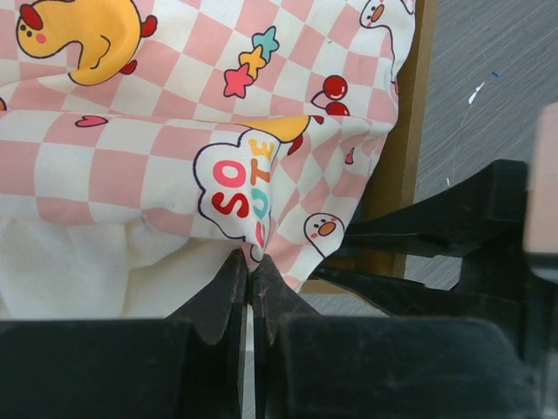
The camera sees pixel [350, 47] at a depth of 20.6 centimetres.
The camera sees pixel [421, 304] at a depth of 15.4 centimetres.
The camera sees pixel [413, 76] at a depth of 22.3 centimetres.
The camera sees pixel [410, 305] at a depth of 16.1 centimetres.
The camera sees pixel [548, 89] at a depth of 40.4 centimetres.
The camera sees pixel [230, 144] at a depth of 13.7 centimetres.
